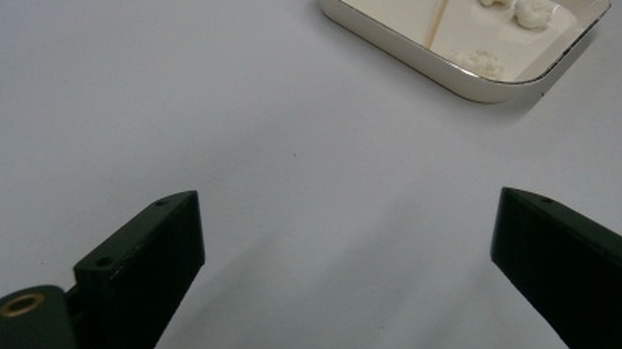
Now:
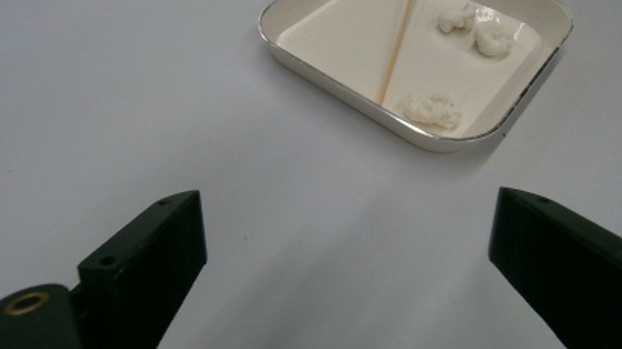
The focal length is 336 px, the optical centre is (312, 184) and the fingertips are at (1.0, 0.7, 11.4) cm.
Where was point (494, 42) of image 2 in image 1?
[535, 14]
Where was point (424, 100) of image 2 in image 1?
[469, 52]
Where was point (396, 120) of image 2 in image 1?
[445, 63]
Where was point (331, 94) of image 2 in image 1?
[379, 44]
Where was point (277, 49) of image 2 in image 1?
[329, 0]
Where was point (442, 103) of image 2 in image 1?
[487, 57]
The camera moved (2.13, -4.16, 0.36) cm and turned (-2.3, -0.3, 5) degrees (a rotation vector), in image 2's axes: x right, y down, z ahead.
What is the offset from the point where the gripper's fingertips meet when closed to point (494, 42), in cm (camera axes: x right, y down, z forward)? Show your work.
Match in image 1: (535, 14)
Lens distortion: small
With the camera's turn undone = (535, 14) rotated by (2.3, 0.3, -5) degrees = (526, -23)
Parallax in y = -23 - 42 = -65 px
Pixels from centre = -23 - 184 = -207 px
Depth = (focal length × move down - pixels from centre × move ahead) / parallax = (336 × (-4.16) - (-207) × 0.36) / (-65) = (-1397.76 - (-74.52)) / (-65) = -1323.24 / (-65) = 20.4 cm
Right of the camera ≈ 11.2 cm
Down from the camera ≈ -8.8 cm
Offset = (right, down, depth) - fingertips = (11.2, -8.8, 20.4) - (1.0, 0.7, 11.4) = (10.2, -9.5, 9.0) cm
If I closed now, would that point be between the fingertips? no
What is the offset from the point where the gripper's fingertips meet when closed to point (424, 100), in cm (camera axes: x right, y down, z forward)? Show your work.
Match in image 1: (469, 52)
Lens distortion: small
With the camera's turn undone = (469, 52) rotated by (2.3, 0.3, -5) degrees = (461, 22)
Parallax in y = 22 - 100 = -78 px
Pixels from centre = 22 - 184 = -162 px
Depth = (focal length × move down - pixels from centre × move ahead) / parallax = (336 × (-4.16) - (-162) × 0.36) / (-78) = (-1397.76 - (-58.32)) / (-78) = -1339.44 / (-78) = 17.2 cm
Right of the camera = (x - centre x) × depth / focal length = (424 - 312) × 17.2 / 336 = 5.7 cm
Down from the camera = (y - centre y) × depth / focal length = (100 - 184) × 17.2 / 336 = -4.3 cm
Offset = (right, down, depth) - fingertips = (5.7, -4.3, 17.2) - (1.0, 0.7, 11.4) = (4.7, -5.0, 5.8) cm
If I closed now, would that point be between the fingertips? no
